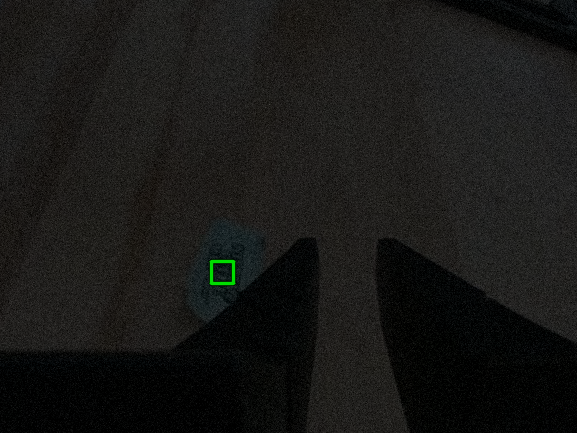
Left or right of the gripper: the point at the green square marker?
left
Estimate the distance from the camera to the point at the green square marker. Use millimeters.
224 millimeters
